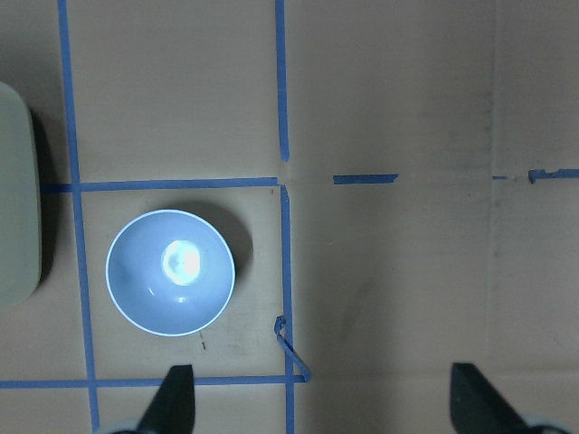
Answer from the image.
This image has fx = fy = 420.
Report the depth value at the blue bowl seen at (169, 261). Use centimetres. ~48.4 cm.
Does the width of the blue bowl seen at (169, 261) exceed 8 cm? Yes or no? Yes.
